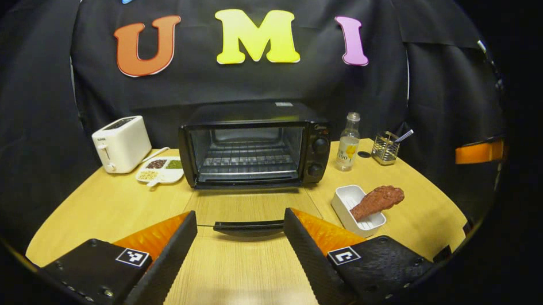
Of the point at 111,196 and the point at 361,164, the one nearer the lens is the point at 111,196.
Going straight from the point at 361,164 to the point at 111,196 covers 0.75 m.
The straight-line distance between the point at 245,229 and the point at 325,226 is 0.20 m.
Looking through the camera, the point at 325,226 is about 0.12 m away.
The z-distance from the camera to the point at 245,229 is 0.28 m.
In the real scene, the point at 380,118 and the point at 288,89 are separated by 0.56 m, point to point.
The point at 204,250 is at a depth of 0.26 m.
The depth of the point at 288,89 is 0.69 m.
